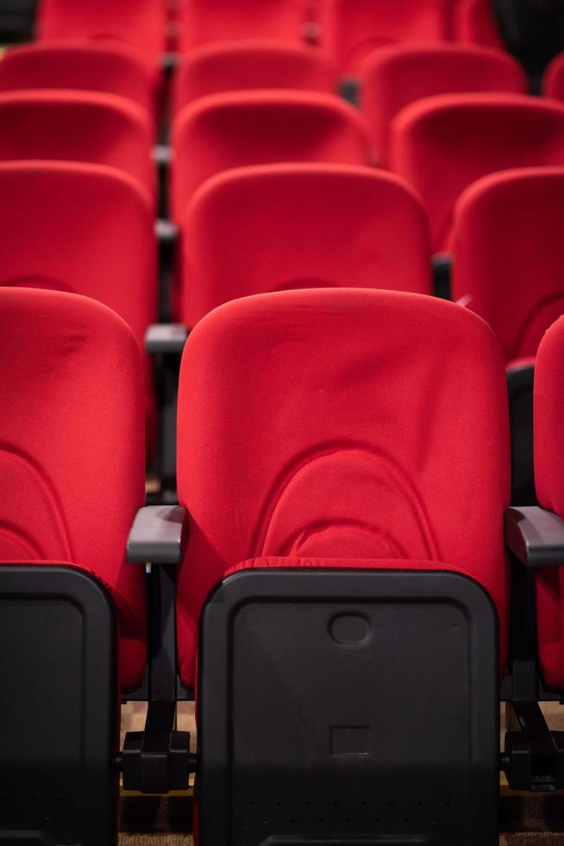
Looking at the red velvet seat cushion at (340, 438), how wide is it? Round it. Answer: 0.5 m
